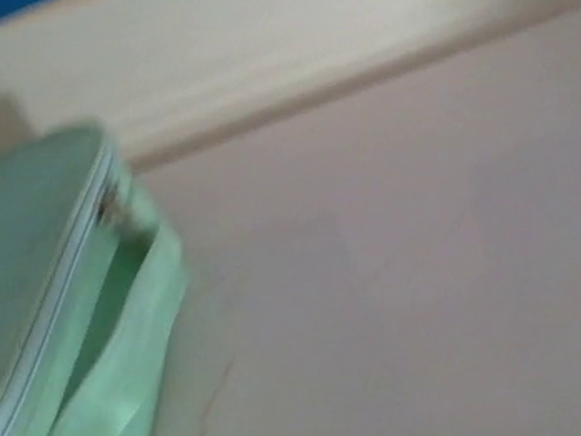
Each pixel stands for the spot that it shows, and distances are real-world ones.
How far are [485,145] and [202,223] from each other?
0.601 ft

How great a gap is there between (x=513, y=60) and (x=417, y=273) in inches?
7.69

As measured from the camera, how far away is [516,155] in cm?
35.5

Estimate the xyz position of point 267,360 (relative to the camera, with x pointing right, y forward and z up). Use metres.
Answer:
(-0.011, 0.312, -0.068)

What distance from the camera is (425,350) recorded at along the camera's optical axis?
0.915ft

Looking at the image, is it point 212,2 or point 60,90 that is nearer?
point 212,2

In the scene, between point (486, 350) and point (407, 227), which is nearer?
point (486, 350)

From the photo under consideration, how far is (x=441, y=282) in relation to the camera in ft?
1.002

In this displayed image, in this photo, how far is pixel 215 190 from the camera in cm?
45.5

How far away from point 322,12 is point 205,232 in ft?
0.615

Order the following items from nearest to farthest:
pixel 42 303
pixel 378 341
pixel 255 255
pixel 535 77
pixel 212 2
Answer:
pixel 42 303, pixel 378 341, pixel 255 255, pixel 535 77, pixel 212 2

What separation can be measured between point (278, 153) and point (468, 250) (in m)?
0.183

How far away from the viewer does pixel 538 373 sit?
0.248m

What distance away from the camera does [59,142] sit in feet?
1.219

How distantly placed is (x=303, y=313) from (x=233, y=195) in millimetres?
136

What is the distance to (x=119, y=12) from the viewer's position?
0.486 m

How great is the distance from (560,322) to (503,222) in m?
0.071

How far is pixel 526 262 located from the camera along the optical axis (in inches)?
11.57

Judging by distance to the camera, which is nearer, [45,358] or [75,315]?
[45,358]

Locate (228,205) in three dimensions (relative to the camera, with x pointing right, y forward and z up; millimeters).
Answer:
(-40, 433, 8)

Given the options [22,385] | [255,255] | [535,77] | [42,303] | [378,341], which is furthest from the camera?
[535,77]

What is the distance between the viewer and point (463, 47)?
1.636ft

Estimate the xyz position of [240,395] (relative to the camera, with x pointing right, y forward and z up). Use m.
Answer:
(-0.023, 0.302, -0.083)
